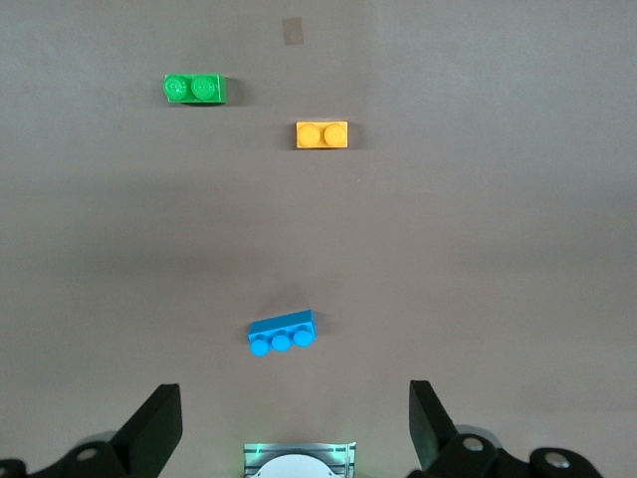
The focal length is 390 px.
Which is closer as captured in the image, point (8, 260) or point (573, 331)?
point (8, 260)

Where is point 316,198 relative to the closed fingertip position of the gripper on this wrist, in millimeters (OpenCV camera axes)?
(3, -124, 370)

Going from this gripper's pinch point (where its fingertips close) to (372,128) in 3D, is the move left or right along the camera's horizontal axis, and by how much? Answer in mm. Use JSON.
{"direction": "right", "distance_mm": 77}

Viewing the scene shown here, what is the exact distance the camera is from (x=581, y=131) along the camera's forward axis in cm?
51.3

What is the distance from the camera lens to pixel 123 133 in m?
0.50

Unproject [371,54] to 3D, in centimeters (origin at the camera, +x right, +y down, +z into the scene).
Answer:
(6.2, -23.5, 47.8)

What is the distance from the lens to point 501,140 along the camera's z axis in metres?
0.52

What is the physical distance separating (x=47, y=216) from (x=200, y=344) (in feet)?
0.93

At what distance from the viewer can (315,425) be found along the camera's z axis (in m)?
0.66

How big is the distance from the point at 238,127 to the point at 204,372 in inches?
15.24

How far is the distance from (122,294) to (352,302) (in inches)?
13.57

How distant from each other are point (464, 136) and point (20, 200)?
60.9 centimetres

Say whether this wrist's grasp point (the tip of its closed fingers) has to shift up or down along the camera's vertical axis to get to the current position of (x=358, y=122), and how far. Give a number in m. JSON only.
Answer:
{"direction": "up", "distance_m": 0.219}

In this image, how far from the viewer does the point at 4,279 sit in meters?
0.56

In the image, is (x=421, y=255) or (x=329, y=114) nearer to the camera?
(x=329, y=114)

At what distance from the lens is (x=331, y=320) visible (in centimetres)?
59.6

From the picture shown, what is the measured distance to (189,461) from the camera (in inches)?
26.75

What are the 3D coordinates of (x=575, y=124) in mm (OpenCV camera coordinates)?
(339, -158, 510)

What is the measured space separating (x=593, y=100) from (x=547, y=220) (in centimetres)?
16.6

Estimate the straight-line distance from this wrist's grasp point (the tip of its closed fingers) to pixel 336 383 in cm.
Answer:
50.0

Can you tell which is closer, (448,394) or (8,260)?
(8,260)

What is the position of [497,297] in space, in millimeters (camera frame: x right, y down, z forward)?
(270, 83, 590)

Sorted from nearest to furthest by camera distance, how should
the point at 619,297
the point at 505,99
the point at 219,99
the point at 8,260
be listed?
the point at 219,99, the point at 505,99, the point at 8,260, the point at 619,297

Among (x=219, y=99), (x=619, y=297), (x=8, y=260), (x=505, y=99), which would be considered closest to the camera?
(x=219, y=99)

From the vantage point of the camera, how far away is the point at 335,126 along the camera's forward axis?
463mm

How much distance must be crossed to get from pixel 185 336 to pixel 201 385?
9.5cm

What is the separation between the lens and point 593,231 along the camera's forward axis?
0.56m
